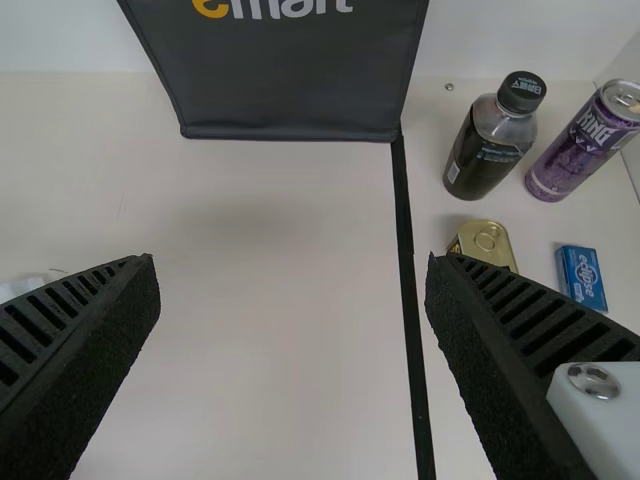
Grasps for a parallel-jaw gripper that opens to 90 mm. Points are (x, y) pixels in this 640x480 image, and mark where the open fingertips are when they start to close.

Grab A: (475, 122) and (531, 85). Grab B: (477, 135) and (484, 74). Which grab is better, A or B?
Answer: A

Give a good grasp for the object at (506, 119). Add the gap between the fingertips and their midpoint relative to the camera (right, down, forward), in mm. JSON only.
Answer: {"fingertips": [[466, 104], [549, 104]], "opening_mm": 87, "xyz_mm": [192, -139, 400]}

